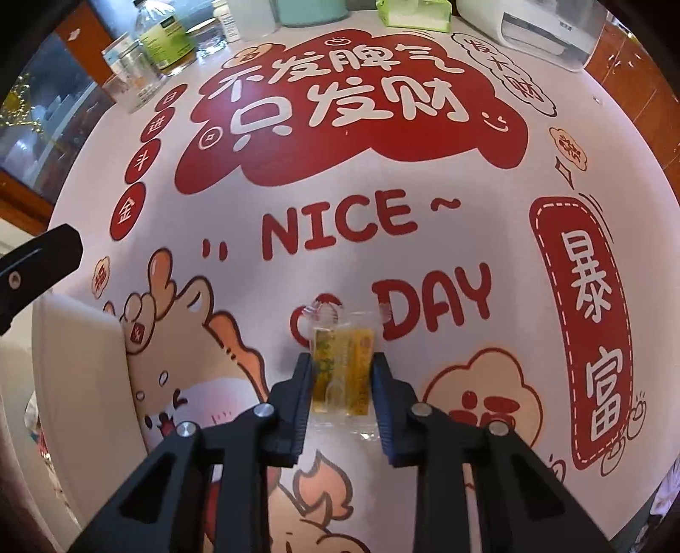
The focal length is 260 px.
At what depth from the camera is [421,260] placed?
0.134 metres

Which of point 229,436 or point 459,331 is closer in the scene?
point 229,436

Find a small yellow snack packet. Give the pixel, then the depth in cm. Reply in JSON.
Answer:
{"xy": [342, 349], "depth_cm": 11.7}

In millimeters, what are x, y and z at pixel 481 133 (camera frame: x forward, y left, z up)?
(152, -109, 123)

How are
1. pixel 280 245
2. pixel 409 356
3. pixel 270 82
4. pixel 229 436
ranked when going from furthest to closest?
pixel 270 82, pixel 280 245, pixel 409 356, pixel 229 436

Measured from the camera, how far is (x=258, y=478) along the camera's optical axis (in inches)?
2.04

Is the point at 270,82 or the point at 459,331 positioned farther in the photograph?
the point at 270,82

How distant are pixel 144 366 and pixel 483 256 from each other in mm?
227

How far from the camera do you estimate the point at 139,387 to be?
0.132 m

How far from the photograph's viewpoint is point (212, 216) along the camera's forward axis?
15.4 centimetres

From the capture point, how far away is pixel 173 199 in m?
0.164

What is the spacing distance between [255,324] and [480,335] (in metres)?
0.121

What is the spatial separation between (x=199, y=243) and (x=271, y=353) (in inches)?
3.46

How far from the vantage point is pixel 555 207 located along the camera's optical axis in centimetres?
13.4

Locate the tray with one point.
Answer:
(77, 362)

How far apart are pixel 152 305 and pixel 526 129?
0.332 m

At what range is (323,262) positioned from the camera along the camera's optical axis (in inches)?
5.47

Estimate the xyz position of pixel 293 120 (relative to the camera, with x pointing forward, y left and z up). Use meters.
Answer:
(0.169, 0.037, 0.135)

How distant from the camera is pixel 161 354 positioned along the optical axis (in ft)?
0.446
